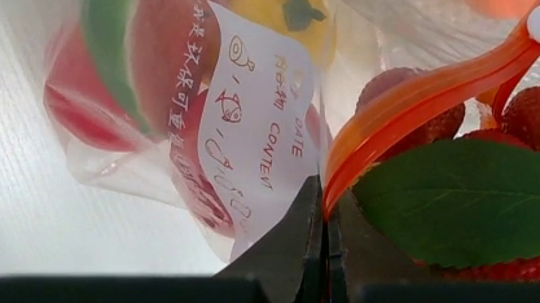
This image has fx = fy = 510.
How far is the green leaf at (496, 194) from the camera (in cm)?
12.8
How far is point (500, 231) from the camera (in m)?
0.12
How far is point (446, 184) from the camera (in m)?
0.13
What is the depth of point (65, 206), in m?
0.33
